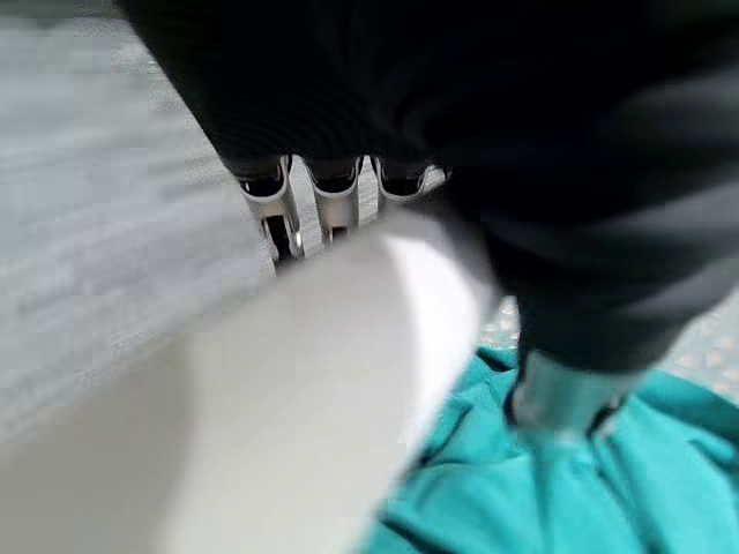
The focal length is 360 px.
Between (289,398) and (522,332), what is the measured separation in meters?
0.051

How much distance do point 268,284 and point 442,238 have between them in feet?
0.105

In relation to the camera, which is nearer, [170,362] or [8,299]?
[170,362]

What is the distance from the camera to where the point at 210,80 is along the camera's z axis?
6.2cm

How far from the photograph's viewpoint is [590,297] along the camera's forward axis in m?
0.056

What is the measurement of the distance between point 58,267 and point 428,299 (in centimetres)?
73.2

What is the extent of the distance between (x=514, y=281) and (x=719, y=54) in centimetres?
3.9

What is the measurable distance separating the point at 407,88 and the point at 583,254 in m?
0.037

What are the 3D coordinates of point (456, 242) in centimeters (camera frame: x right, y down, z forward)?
(1.5, -1.0, 6.5)

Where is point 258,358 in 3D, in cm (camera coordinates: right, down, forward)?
(-1.7, 0.9, 5.2)

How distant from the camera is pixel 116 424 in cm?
4.6

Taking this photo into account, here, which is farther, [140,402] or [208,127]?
[208,127]

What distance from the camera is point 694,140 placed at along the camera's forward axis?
0.137 feet

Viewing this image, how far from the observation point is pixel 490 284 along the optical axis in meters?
0.068

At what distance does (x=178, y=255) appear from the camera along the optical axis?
0.670 m

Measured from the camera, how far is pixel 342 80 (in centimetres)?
6.0

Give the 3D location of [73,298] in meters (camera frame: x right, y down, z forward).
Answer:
(-0.476, -0.003, 0.566)

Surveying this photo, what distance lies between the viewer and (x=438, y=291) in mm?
62

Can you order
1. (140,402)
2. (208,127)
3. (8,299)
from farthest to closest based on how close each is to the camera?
(8,299) → (208,127) → (140,402)

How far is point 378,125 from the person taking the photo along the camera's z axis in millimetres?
68

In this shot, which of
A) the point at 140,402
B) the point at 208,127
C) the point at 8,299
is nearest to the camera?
the point at 140,402

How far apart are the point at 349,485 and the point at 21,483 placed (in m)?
0.039

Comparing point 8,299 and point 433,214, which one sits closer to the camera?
point 433,214
